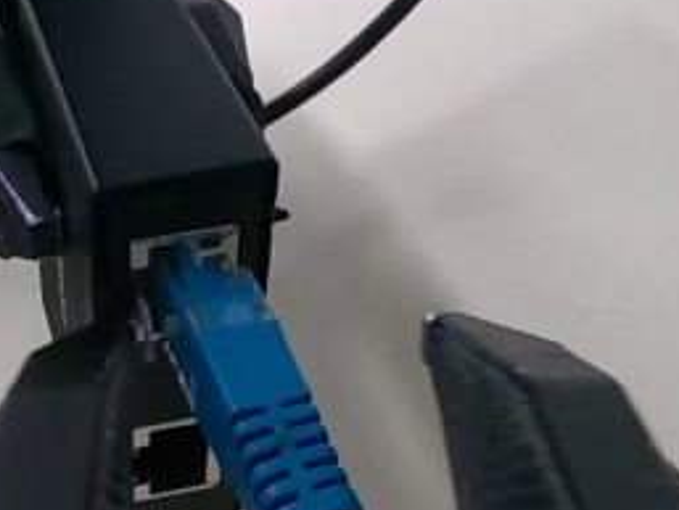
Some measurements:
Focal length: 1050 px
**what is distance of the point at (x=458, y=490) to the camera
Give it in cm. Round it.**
Somewhere near 9cm.

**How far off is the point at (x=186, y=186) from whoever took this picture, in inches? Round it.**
Estimated at 5in.

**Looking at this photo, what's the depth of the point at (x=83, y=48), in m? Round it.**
Somewhere near 0.13m.

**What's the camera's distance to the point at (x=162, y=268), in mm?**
Estimated at 117mm.

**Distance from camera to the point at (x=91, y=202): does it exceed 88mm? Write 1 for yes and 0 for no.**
1

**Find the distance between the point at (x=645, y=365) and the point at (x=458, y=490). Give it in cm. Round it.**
15cm or so.

